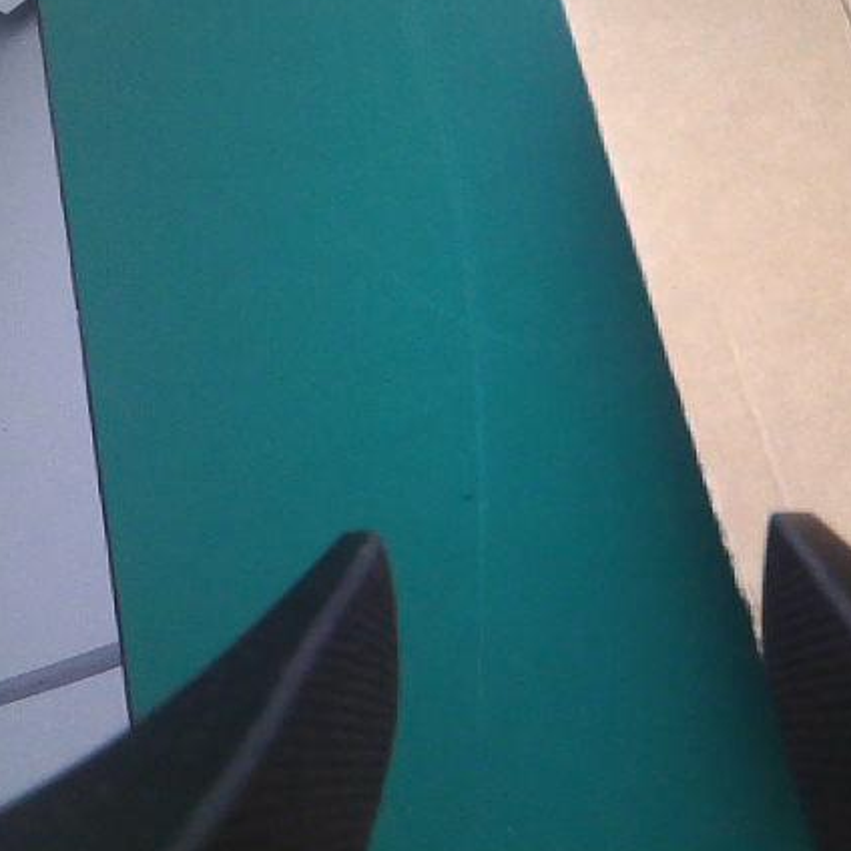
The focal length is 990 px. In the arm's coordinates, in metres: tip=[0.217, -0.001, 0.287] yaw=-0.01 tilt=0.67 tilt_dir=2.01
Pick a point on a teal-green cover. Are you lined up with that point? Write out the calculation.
Teal-green cover: pixel (334, 205)
Going straight down, the gripper lands at: (797, 570)
Offset right in the picture: about -0.181 m
Offset up in the picture: about 0.156 m
Picture right, in the arm's axes = (cos(yaw), sin(yaw)) = (cos(-0.01), sin(-0.01)) = (1.000, -0.010)
Picture up, in the arm's axes = (-sin(yaw), cos(yaw)) = (0.010, 1.000)
Move = offset right * picture right + offset up * picture up = -0.181 * (1.000, -0.010) + 0.156 * (0.010, 1.000) = (-0.179, 0.158) m
Target = tip + move = (0.217, -0.001) + (-0.179, 0.158) = (0.038, 0.157) m
Distance to move = sqrt((-0.179)^2 + 0.158^2) = 0.239 m
Lined up (within 0.02 m)? 0.239 >= 0.02, so no
